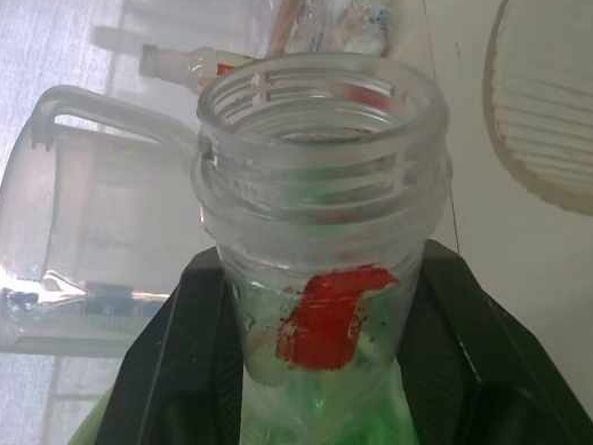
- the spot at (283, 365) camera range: 7.2 centimetres
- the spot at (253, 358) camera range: 7.5 centimetres
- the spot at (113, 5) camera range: 80.1 centimetres
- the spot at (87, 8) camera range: 78.1 centimetres
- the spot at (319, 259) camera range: 6.3 centimetres
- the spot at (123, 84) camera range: 78.3 centimetres
